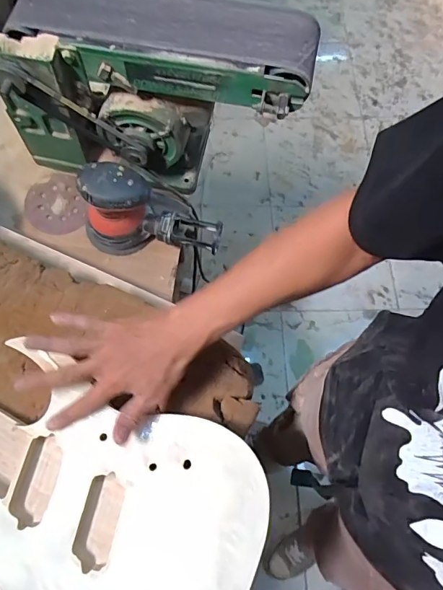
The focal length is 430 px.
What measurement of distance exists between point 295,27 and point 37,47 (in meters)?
0.327

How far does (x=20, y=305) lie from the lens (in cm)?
57.1

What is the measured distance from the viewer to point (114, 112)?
23.62 inches

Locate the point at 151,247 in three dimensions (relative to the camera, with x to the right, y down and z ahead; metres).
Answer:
(-0.120, -0.081, 0.715)

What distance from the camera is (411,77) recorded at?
6.051 feet

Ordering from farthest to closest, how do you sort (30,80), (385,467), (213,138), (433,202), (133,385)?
(213,138) > (30,80) > (133,385) > (385,467) > (433,202)

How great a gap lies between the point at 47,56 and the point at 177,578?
0.619 m

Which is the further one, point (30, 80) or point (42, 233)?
point (42, 233)

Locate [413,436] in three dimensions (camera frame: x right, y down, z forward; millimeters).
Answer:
(161, 119, 378)

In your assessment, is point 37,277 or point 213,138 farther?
point 213,138

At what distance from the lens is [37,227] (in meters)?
0.721

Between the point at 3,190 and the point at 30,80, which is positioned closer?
the point at 30,80

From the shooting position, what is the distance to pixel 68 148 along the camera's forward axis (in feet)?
2.285

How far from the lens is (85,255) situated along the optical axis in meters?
0.715

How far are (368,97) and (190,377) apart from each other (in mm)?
1646

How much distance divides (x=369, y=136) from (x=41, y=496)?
67.13 inches

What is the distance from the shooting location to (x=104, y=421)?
0.490 meters

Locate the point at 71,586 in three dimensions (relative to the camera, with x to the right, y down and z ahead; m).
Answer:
(-0.152, 0.294, 0.437)

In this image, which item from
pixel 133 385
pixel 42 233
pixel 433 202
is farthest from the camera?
pixel 42 233

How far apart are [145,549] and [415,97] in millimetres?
2026

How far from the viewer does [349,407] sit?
51.4 cm

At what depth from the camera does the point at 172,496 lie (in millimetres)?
472

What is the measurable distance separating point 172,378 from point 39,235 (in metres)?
0.413
